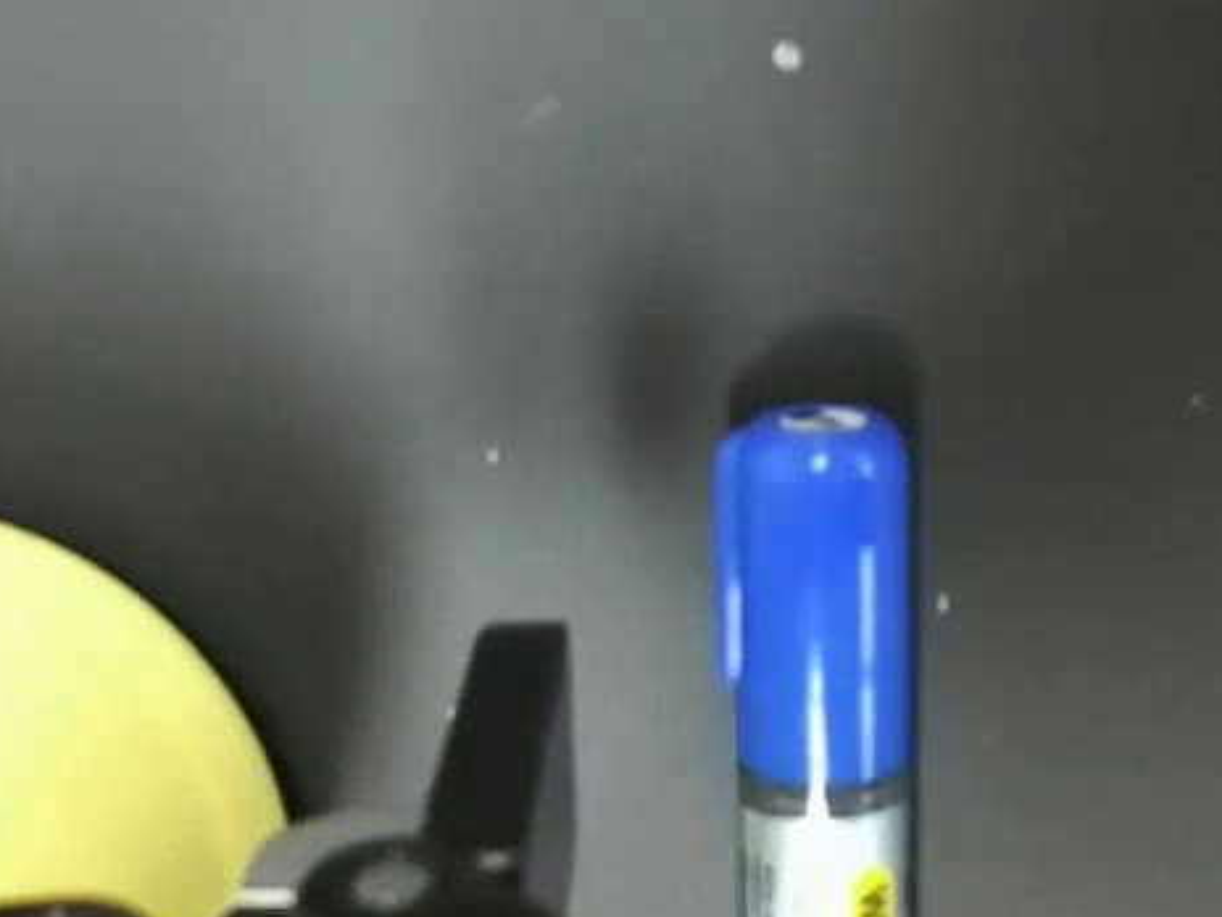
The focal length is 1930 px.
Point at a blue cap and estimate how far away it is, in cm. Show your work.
Location: (817, 478)
Edges: (813, 407), (813, 791)
Apparent size = 791 − 407 = 384 px
Real size ≈ 3.9 cm
Depth = focal length × real size ÷ apparent size = 1930 × 3.9 ÷ 384 = 19.6 cm
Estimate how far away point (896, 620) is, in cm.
19.4
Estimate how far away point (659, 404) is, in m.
0.201
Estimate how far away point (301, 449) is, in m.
0.205
